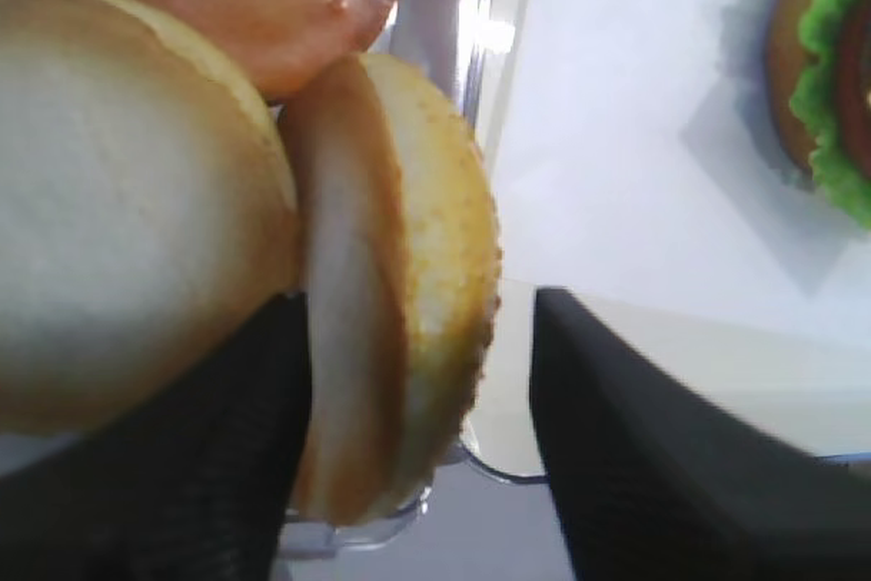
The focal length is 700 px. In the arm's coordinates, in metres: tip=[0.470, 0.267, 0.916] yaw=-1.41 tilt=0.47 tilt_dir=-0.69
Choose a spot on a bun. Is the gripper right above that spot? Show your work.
Bun: at (395, 202)
Going straight down, the gripper lands at: (420, 366)
Error right in the image: about -0.008 m
Error up in the image: about 0.029 m
Image right, in the arm's axes = (cos(yaw), sin(yaw)) = (cos(-1.41), sin(-1.41)) = (0.160, -0.987)
Image up, in the arm's axes = (-sin(yaw), cos(yaw)) = (0.987, 0.160)
Move = error right * image right + error up * image up = -0.008 * (0.160, -0.987) + 0.029 * (0.987, 0.160) = (0.027, 0.013) m
New position = tip + move = (0.470, 0.267) + (0.027, 0.013) = (0.497, 0.280) m
Distance to move = sqrt(0.027^2 + 0.013^2) = 0.030 m
Lined up (within 0.02 m)? 0.030 >= 0.02, so no
